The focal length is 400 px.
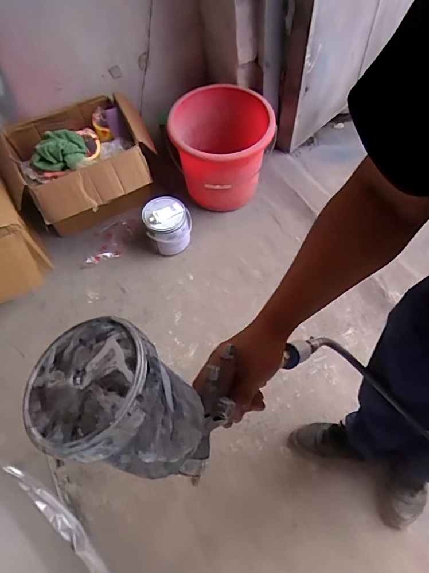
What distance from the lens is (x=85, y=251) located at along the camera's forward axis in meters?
1.642

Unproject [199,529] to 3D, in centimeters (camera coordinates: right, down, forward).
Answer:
(-3.9, 64.5, 107.5)

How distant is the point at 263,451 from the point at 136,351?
103.8 cm

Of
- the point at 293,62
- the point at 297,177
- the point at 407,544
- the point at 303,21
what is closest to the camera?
the point at 407,544

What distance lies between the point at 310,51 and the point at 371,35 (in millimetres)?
466

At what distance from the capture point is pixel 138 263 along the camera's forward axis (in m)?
1.629

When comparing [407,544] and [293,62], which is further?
[293,62]

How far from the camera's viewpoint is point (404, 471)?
108.6 centimetres

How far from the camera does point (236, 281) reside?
157.7 centimetres

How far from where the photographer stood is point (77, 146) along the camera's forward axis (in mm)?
1399

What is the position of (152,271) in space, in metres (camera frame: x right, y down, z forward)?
(-0.247, -0.058, 1.605)

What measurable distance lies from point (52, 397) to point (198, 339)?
119.3 cm

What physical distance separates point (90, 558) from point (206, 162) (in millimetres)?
1175

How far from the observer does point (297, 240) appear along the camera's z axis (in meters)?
1.724

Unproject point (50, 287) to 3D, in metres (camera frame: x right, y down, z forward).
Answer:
(-0.613, 0.005, 1.511)

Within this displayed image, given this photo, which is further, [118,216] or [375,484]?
[118,216]

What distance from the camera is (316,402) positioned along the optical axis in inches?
49.63

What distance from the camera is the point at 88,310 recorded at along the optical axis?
153.1 cm

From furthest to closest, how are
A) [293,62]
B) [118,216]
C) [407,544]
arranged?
[118,216]
[293,62]
[407,544]

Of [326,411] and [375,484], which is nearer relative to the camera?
[375,484]

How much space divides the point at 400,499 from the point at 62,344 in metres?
1.112

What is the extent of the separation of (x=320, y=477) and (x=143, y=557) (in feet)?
1.677

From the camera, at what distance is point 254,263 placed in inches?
64.70
